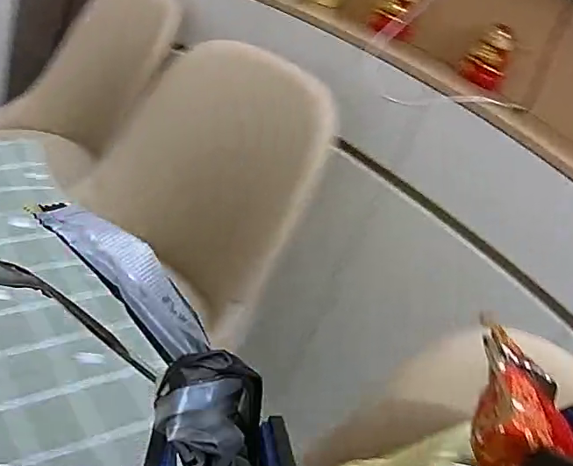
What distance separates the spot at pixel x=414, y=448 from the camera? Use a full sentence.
The estimated depth of the spot at pixel x=414, y=448 from the camera is 400 mm.

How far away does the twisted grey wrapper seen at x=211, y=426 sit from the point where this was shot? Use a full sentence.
The twisted grey wrapper seen at x=211, y=426 appears at a camera distance of 101 mm.

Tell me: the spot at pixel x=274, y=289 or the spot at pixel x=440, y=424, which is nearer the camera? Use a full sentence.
The spot at pixel x=274, y=289 and the spot at pixel x=440, y=424 differ in depth, and the closer of them is the spot at pixel x=440, y=424.

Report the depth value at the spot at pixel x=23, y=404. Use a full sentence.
The camera sees the spot at pixel x=23, y=404 at a depth of 333 mm.

